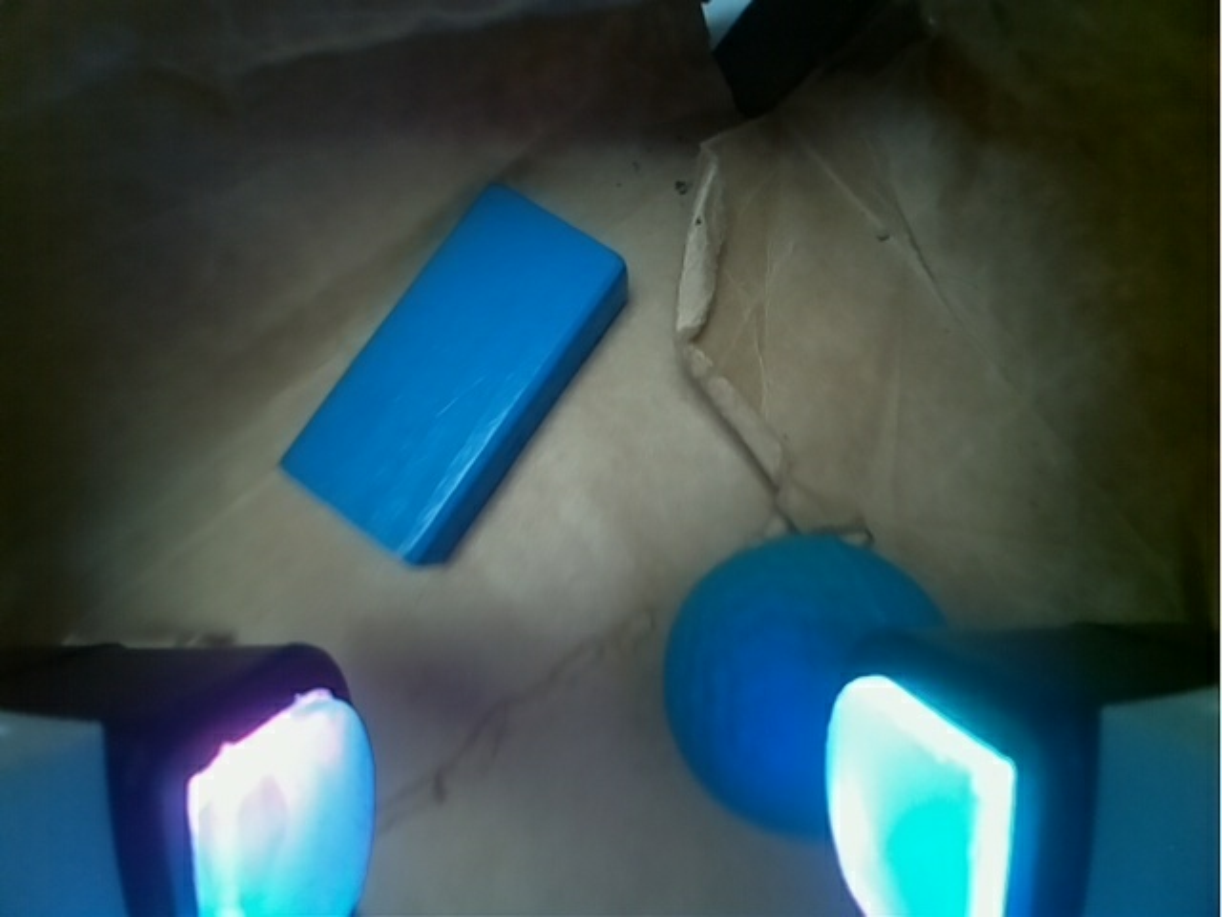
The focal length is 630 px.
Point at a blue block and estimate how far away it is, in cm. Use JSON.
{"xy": [434, 409], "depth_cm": 10.4}
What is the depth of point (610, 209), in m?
0.123
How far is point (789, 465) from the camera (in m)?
0.114
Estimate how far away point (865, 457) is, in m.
0.115
